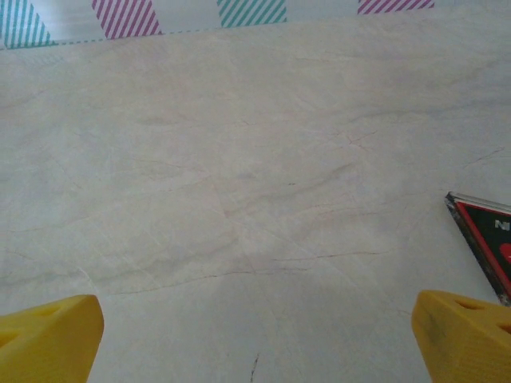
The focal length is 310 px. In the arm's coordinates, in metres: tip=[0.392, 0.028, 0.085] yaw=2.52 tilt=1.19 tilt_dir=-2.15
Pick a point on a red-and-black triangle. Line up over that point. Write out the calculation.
Red-and-black triangle: pixel (489, 240)
Where the gripper would land: (270, 370)
Offset right in the image ≈ 0.120 m
Offset up in the image ≈ 0.058 m
Image right, in the arm's axes = (cos(yaw), sin(yaw)) = (cos(2.52), sin(2.52)) = (-0.813, 0.582)
Image up, in the arm's axes = (-sin(yaw), cos(yaw)) = (-0.582, -0.813)
Move = offset right × image right + offset up × image up = 0.120 × (-0.813, 0.582) + 0.058 × (-0.582, -0.813) = (-0.131, 0.023) m
Goal = tip + move = (0.392, 0.028) + (-0.131, 0.023) = (0.261, 0.051) m
Distance to move = √((-0.131)² + 0.023²) = 0.133 m
Lined up before moving (within 0.02 m)? 0.133 ≥ 0.02, so no
